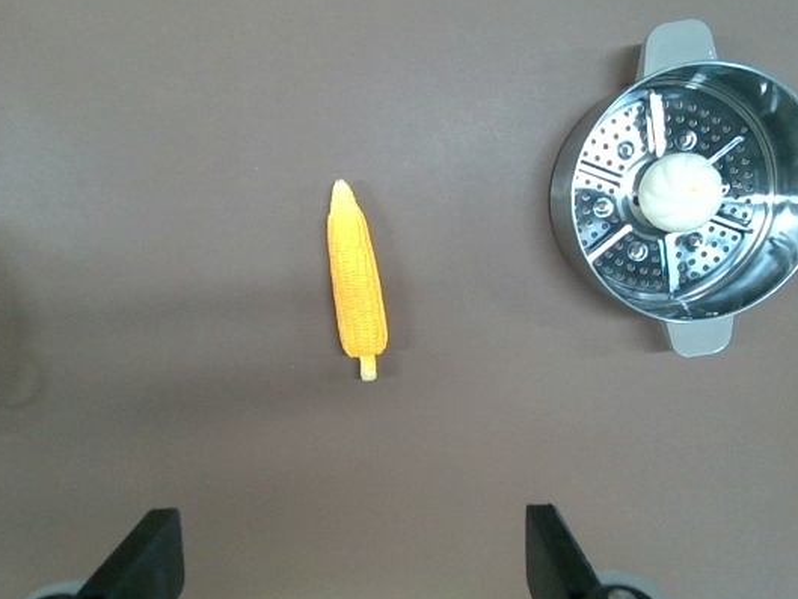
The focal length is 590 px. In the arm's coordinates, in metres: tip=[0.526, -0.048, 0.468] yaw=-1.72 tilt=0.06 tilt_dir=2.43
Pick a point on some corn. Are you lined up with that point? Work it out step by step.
Corn: pixel (358, 301)
Where the gripper would land: (392, 287)
Offset right in the picture ≈ -0.033 m
Offset up in the picture ≈ -0.007 m
Picture right, in the arm's axes = (cos(yaw), sin(yaw)) = (cos(-1.72), sin(-1.72)) = (-0.149, -0.989)
Picture up, in the arm's axes = (-sin(yaw), cos(yaw)) = (0.989, -0.149)
Move = offset right · picture right + offset up · picture up = -0.033 · (-0.149, -0.989) + (-0.007) · (0.989, -0.149) = (-0.002, 0.034) m
New position = tip + move = (0.526, -0.048) + (-0.002, 0.034) = (0.524, -0.014) m
Length of the move = √((-0.002)² + 0.034²) = 0.034 m
Lined up (within 0.02 m)? 0.034 ≥ 0.02, so no
